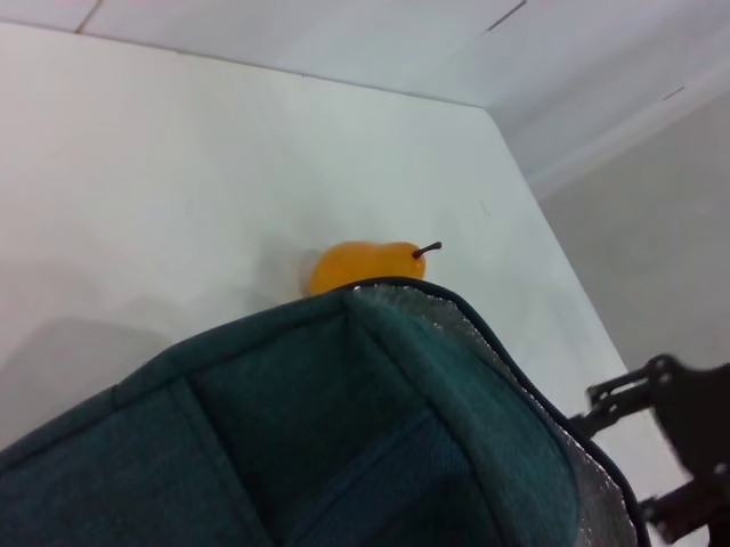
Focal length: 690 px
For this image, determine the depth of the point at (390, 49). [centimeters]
61.6 centimeters.
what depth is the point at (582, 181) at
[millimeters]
1504 millimeters.
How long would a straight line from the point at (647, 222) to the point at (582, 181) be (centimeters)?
15.9 centimeters.
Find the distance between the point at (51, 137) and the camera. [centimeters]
37.3 centimeters.
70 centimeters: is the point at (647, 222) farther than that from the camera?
Yes.
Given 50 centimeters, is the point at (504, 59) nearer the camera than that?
No.
